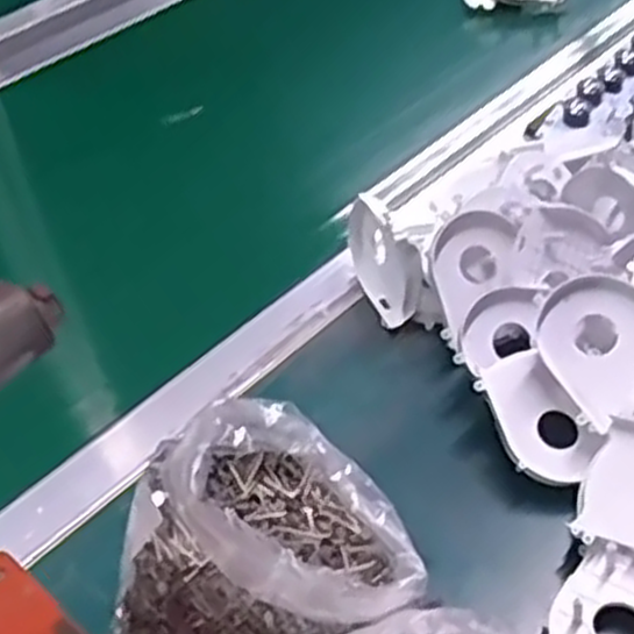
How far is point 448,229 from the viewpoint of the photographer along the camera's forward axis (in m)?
0.55

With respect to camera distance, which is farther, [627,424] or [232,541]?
[627,424]

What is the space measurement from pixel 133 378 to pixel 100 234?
0.598 feet

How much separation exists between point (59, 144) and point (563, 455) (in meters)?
0.79

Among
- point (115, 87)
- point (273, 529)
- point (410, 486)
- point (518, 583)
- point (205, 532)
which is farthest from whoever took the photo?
point (115, 87)

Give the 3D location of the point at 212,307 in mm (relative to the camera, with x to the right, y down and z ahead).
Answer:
(-133, -11, 1181)

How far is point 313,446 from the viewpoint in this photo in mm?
429

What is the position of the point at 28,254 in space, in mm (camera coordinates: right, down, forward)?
(-297, -64, 973)

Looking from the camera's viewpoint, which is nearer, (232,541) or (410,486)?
(232,541)

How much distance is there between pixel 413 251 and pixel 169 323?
0.68m

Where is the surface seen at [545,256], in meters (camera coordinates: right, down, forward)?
(0.137, -0.036, 0.549)

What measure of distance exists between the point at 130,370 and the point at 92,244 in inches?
6.35

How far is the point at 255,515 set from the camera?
0.42 metres

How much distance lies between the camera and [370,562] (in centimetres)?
40.8

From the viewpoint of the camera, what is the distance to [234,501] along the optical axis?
1.367 feet

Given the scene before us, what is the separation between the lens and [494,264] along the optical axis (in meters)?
0.56

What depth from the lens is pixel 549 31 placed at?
0.93 m

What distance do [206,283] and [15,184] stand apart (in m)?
0.29

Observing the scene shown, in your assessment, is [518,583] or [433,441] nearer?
[518,583]

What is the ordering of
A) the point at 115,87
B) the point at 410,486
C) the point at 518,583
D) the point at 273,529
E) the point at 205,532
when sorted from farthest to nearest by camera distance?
the point at 115,87 → the point at 410,486 → the point at 518,583 → the point at 273,529 → the point at 205,532

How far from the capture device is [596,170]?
0.56 meters

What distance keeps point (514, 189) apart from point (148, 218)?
647 millimetres

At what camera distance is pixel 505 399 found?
49.5 centimetres
